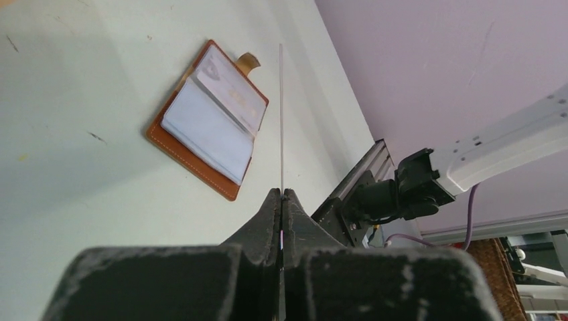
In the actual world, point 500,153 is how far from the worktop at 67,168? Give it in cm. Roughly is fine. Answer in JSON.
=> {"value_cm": 44}
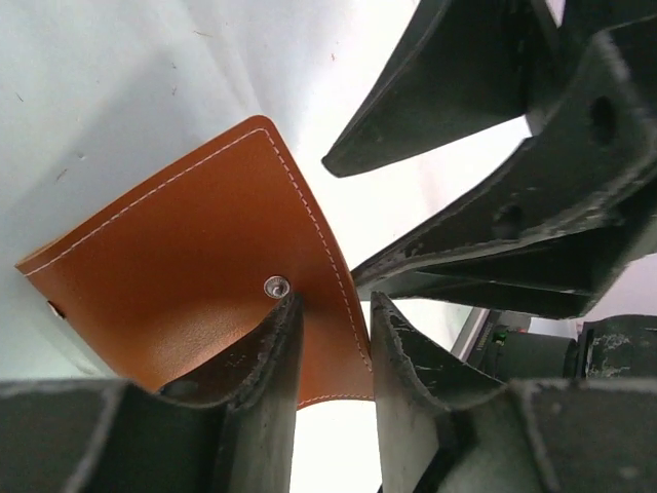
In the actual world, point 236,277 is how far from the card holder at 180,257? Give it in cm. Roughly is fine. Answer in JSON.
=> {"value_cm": 2}
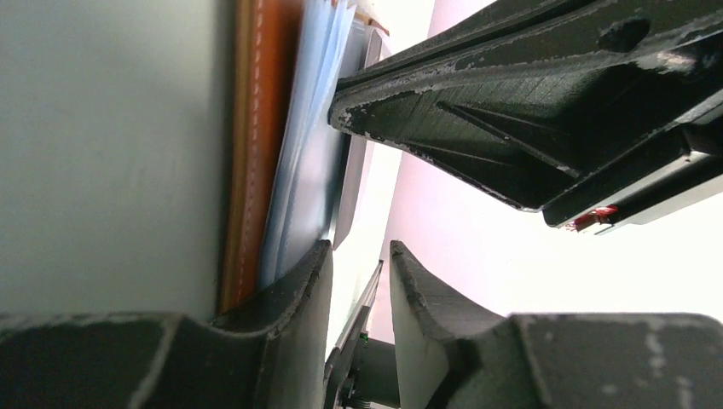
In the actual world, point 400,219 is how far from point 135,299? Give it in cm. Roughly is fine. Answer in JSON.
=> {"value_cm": 65}
